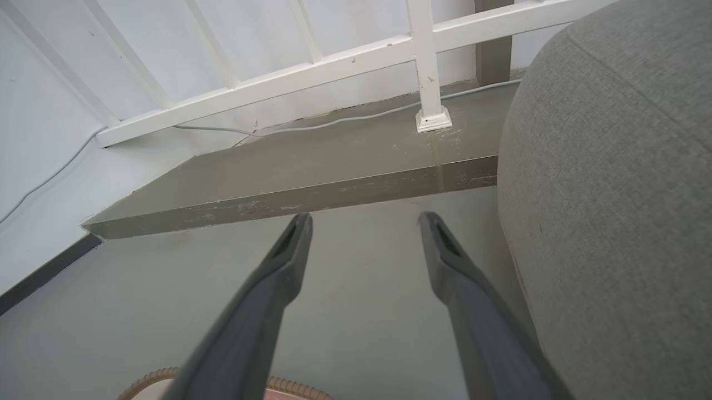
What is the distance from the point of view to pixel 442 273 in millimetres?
84

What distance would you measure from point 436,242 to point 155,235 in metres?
0.870

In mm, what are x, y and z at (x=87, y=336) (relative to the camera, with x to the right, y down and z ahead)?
(-568, 292, 548)

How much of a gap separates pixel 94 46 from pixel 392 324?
893 mm

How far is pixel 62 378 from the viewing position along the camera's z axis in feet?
1.608

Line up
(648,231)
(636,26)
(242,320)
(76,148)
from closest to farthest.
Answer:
(242,320) < (648,231) < (636,26) < (76,148)

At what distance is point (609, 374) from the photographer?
0.132 metres

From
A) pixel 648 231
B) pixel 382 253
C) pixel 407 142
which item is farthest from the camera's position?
pixel 407 142

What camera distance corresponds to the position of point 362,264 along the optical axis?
0.474 meters

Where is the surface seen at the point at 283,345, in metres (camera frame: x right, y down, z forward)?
(-0.109, 0.224, 0.414)

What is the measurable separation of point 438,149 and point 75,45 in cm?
84.8

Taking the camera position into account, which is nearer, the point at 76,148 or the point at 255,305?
the point at 255,305

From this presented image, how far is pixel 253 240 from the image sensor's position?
1.970ft

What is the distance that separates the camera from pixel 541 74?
214 millimetres

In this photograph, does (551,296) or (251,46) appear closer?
(551,296)

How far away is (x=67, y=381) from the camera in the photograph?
0.483m

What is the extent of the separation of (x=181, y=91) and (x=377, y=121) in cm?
60.5

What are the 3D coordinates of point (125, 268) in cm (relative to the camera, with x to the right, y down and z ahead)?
(-58.3, 17.5, 67.6)

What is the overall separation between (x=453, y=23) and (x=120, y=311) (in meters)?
0.874

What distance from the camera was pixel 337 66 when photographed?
20.01 inches

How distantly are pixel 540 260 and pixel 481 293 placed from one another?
177 millimetres

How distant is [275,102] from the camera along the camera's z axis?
842mm
